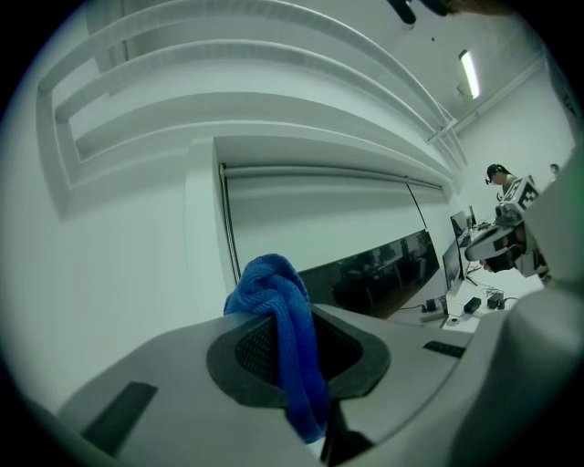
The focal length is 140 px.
The distance of the surface at column 186, row 268 from the surface at column 206, row 211 is about 0.177 m.
Going straight from the surface at column 212, row 122 to the surface at column 175, row 216 covers 0.515 m.
Along the camera's viewing axis, the surface at column 175, row 216 is 0.349 m out.
The real-world distance between the surface at column 282, row 221 and the surface at column 411, row 181 is approximately 1.646 m.
The surface at column 282, row 221 has a depth from the camera of 0.679 m.
The depth at the surface at column 206, row 211 is 0.375 m.
The distance from the camera to the surface at column 212, row 122 comes out to 0.502 m.
